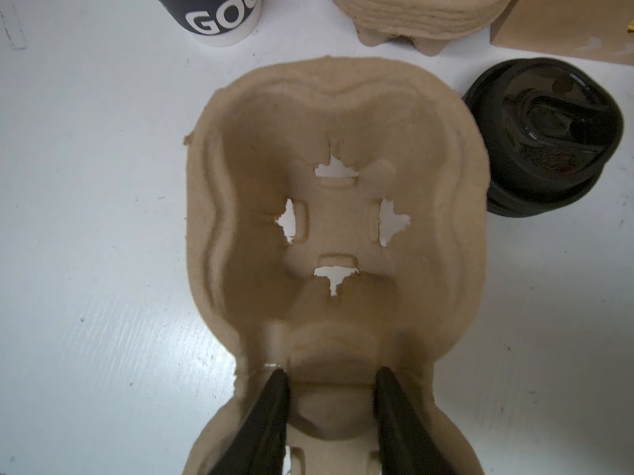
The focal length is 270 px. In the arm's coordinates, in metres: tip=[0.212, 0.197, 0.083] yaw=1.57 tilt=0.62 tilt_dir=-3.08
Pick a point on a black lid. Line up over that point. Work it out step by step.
Black lid: at (549, 117)
Going straight down, the gripper lands at: (328, 386)
Error right in the image ≈ 0.123 m
Error up in the image ≈ 0.121 m
Image right, in the arm's axes = (cos(yaw), sin(yaw)) = (cos(1.57), sin(1.57)) = (0.001, 1.000)
Image up, in the arm's axes = (-sin(yaw), cos(yaw)) = (-1.000, 0.001)
Move = error right * image right + error up * image up = 0.123 * (0.001, 1.000) + 0.121 * (-1.000, 0.001) = (-0.121, 0.123) m
New position = tip + move = (0.212, 0.197) + (-0.121, 0.123) = (0.091, 0.320) m
Length of the move = sqrt((-0.121)^2 + 0.123^2) = 0.173 m
Already lined up (within 0.02 m)? 0.173 >= 0.02, so no
